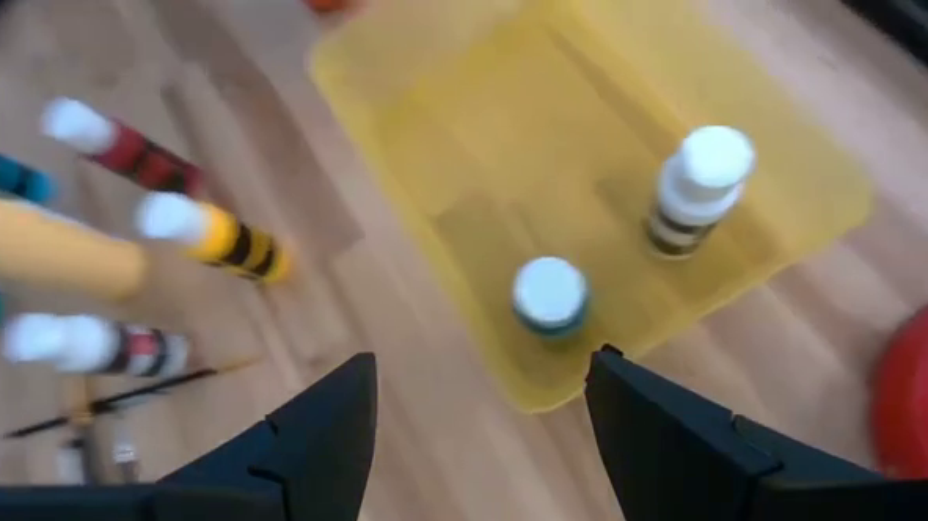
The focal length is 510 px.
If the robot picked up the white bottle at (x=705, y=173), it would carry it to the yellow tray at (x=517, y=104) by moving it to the left in the frame.
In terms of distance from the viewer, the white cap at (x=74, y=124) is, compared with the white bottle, farther.
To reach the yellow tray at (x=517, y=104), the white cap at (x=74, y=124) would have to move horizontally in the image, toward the right.
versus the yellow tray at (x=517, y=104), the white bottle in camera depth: closer
